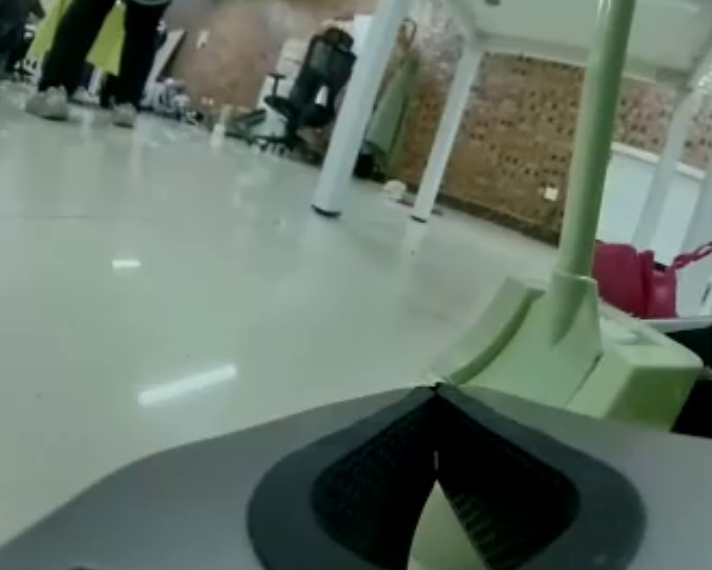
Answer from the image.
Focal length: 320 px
> I'd like the distance from the camera to pixel (195, 286).
296 millimeters
> Give the depth of pixel (331, 283) relative to the camera.
391 millimeters
> Hey, which is nearer the camera, pixel (346, 63) or pixel (346, 296)?
Pixel (346, 296)
> Work out how far pixel (259, 109) is from the camera's viewpoint.
3732 millimeters
> I want to know how far pixel (283, 368) is from the camera.
227 millimeters
